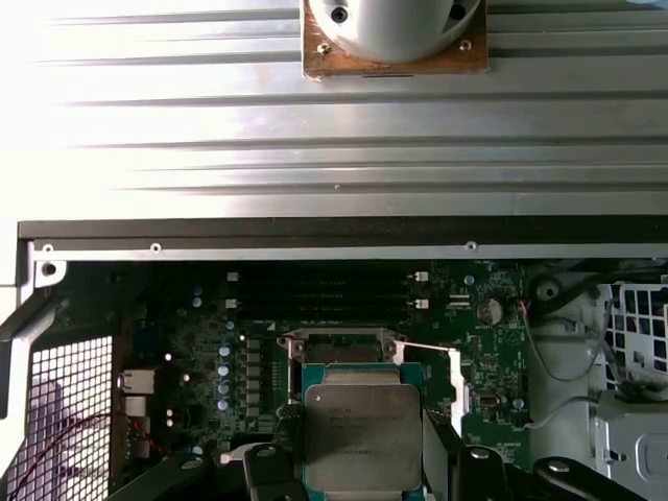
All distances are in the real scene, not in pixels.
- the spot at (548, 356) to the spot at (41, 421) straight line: 35.2 cm.
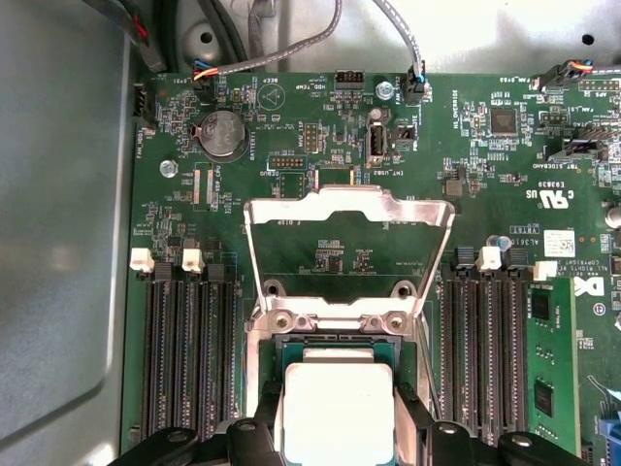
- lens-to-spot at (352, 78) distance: 16.7 cm.
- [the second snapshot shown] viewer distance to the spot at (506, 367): 15.5 cm.
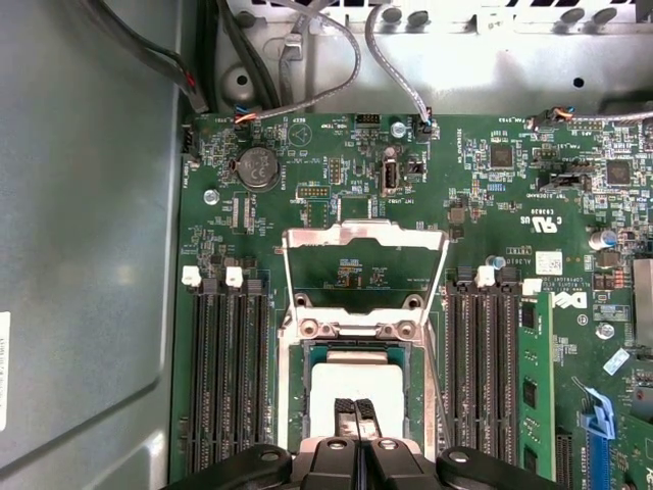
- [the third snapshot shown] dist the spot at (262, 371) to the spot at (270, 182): 9.2 cm.
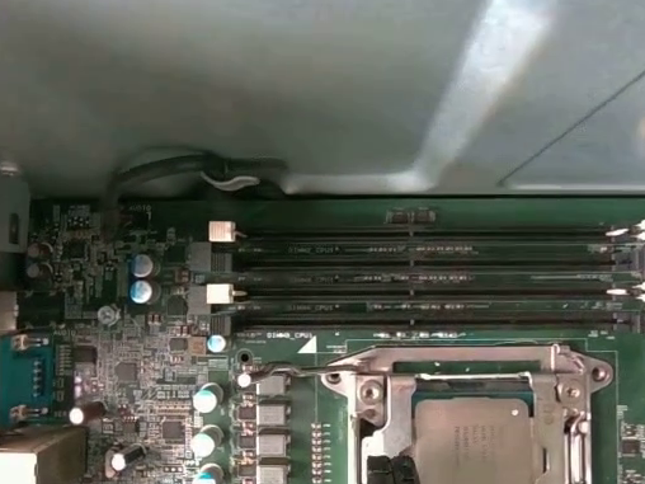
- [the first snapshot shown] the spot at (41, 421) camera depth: 22.6 cm.
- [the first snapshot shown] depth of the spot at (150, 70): 37.5 cm.
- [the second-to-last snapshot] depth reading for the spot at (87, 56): 13.3 cm.
